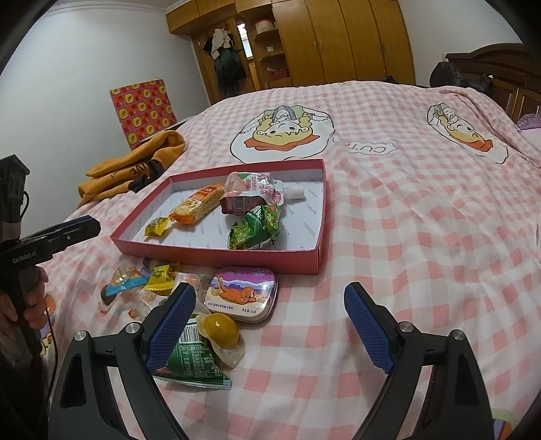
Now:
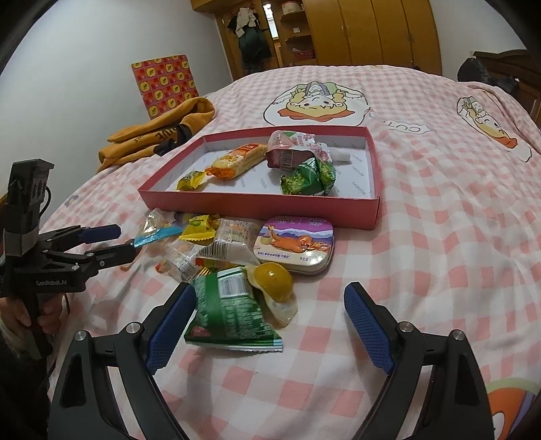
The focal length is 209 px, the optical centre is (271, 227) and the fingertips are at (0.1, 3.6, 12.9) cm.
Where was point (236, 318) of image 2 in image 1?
[191, 361]
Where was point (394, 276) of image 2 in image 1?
[330, 324]
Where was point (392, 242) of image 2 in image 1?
[333, 289]
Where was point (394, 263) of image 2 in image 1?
[331, 311]
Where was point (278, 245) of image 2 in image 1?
[225, 296]
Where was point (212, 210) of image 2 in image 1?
[174, 258]
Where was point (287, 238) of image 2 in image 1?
[233, 289]
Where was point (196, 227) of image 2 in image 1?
[158, 278]
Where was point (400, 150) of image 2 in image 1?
[359, 179]
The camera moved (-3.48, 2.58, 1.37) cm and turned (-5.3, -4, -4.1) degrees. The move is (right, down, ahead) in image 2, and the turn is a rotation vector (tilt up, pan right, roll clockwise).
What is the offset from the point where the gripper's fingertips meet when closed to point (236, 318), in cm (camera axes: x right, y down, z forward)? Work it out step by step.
Match in image 1: (191, 361)
Lens distortion: too large to triangulate
Estimated depth ≈ 10.7 cm
Right of the camera ≈ -1.9 cm
Down from the camera ≈ 5.0 cm
From the fingertips = (right, down, depth) − fingertips = (-1.9, 5.0, 10.7) − (0.1, 3.6, 12.9) = (-2.0, 1.4, -2.2) cm
Would the fingertips close on that exact spot? maybe
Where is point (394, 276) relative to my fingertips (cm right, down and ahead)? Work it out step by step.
Match in image 1: (330, 324)
Lens distortion: too large to triangulate
Estimated depth ≈ 11.8 cm
Right of the camera ≈ 8.2 cm
Down from the camera ≈ 3.2 cm
From the fingertips = (right, down, depth) − fingertips = (8.2, 3.2, 11.8) − (0.1, 3.6, 12.9) = (8.1, -0.4, -1.1) cm
Would the fingertips close on that exact spot? no
